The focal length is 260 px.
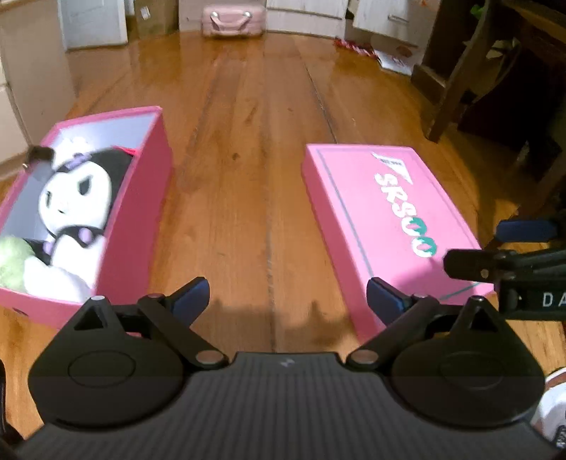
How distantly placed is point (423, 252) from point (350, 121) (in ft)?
1.220

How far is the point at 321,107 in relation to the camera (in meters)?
0.577

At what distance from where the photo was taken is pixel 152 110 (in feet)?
1.025

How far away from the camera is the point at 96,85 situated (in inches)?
23.70

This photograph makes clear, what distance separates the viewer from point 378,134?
53.4 cm

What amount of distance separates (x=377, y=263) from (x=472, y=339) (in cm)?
21.7

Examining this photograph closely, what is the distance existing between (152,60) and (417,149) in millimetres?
894

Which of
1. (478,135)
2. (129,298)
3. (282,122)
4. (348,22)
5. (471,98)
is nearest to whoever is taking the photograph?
(129,298)

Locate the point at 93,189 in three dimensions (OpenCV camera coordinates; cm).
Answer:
(-19.7, -3.2, 21.8)

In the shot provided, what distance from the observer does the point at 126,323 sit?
8.0 centimetres

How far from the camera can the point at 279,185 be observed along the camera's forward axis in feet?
1.307

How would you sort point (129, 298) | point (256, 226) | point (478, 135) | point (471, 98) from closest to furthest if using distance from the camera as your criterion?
point (129, 298) < point (256, 226) < point (471, 98) < point (478, 135)

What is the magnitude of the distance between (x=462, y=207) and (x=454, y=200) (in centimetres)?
2.1

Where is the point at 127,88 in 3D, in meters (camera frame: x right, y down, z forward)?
(-0.448, -0.373, 0.582)

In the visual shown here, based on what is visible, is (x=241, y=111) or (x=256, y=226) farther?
(x=241, y=111)

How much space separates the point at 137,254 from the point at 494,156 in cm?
88.4

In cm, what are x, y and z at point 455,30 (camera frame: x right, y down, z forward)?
(62.5, -69.5, 62.0)

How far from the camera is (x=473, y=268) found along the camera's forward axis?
0.118m

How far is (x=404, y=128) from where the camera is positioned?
0.574m

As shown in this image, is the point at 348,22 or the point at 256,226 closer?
the point at 256,226

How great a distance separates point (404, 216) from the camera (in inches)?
12.41

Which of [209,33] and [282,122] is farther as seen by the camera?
[209,33]

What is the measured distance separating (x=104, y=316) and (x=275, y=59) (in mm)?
912
